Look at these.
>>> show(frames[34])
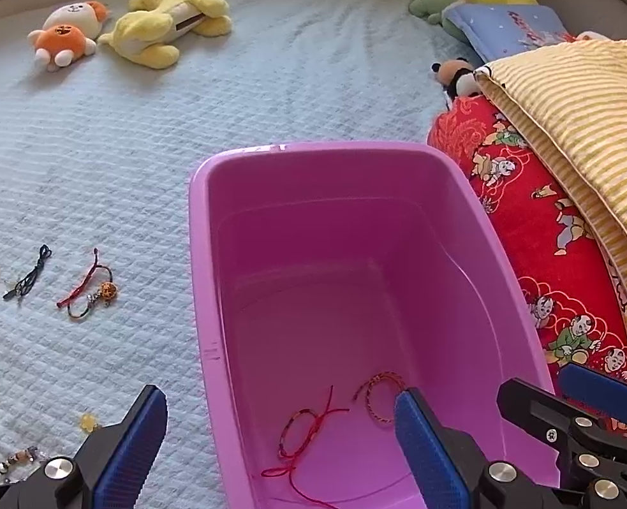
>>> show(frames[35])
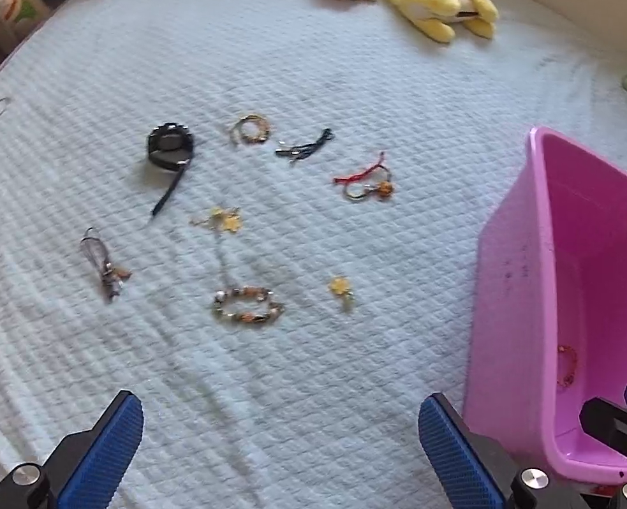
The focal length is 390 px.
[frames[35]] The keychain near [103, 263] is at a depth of forty-four centimetres.
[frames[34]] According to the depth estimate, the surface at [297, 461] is thirty-seven centimetres from the camera.
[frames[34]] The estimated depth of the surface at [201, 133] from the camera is fifty-seven centimetres.
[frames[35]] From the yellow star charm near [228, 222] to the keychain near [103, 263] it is seventeen centimetres.
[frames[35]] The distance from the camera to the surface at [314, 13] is seventy-one centimetres.
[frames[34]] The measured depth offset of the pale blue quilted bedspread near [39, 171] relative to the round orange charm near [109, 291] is seven centimetres.
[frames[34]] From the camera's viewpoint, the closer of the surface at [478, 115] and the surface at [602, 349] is the surface at [602, 349].
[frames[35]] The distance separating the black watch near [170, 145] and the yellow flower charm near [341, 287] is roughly thirty-one centimetres.
